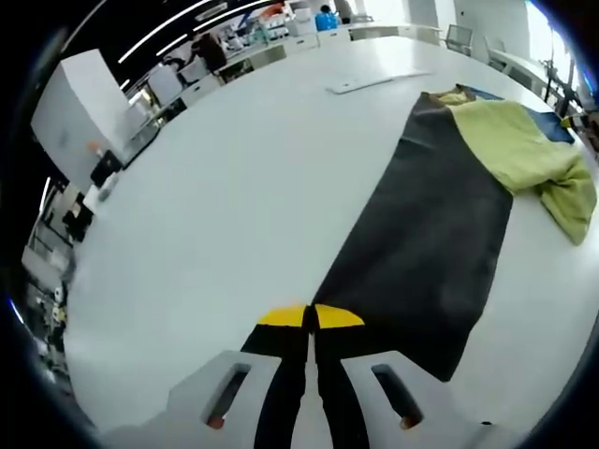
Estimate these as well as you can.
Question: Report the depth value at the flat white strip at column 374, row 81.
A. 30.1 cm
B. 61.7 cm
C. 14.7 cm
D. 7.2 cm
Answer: A

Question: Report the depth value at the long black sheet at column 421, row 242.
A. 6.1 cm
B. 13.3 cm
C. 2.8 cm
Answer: B

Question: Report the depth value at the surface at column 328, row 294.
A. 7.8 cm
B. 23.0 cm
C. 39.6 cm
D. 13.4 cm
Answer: D

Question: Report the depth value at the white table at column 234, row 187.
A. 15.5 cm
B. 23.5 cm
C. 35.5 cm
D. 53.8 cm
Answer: B

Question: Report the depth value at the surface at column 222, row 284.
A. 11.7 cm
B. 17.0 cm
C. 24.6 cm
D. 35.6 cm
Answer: B

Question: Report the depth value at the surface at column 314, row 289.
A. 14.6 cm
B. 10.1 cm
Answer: A

